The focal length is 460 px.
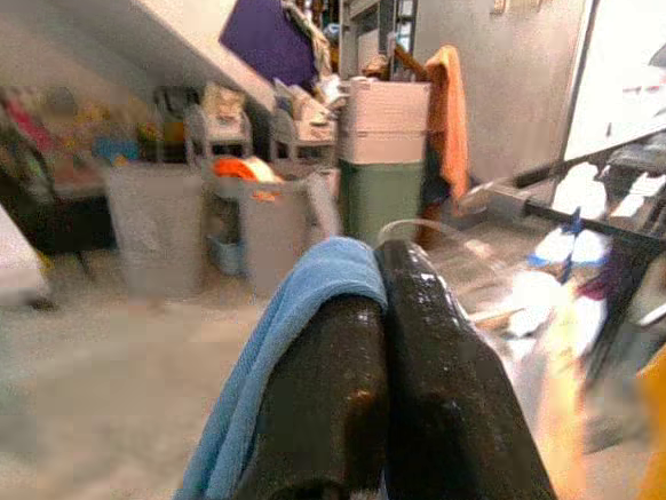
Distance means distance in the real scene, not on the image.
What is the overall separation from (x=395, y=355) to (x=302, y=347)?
12 millimetres

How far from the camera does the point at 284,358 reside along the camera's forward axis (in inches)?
2.46

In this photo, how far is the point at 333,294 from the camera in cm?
6.9

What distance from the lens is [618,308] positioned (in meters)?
0.983

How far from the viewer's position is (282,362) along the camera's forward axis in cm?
6.2

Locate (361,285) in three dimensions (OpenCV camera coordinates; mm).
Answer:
(4, 5, 71)

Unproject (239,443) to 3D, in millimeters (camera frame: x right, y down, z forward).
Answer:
(-13, 27, 66)

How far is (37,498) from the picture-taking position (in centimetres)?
102.3

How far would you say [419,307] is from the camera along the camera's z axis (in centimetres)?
6.8

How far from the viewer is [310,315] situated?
6.7cm

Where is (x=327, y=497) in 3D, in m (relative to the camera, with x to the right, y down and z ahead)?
(-0.001, 0.029, 0.055)

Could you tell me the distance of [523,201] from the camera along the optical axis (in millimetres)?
445

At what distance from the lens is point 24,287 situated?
1.848 feet
